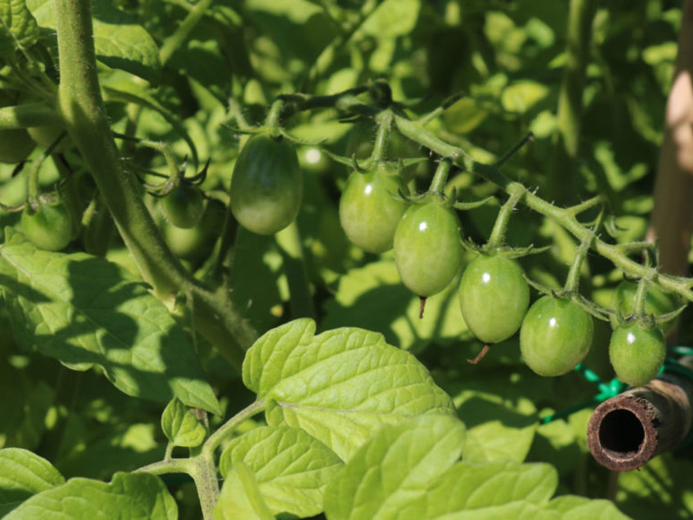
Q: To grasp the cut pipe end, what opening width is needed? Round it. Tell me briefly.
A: Around 2 cm, I'd say.
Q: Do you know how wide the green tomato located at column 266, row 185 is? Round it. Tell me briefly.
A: Close to 2 cm.
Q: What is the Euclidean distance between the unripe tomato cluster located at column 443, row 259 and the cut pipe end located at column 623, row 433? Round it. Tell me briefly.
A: Just about 8 cm.
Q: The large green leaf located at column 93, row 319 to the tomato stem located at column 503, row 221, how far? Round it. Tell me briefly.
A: They're about 12 cm apart.
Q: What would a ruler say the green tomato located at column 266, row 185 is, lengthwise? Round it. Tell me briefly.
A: 3 cm, roughly.
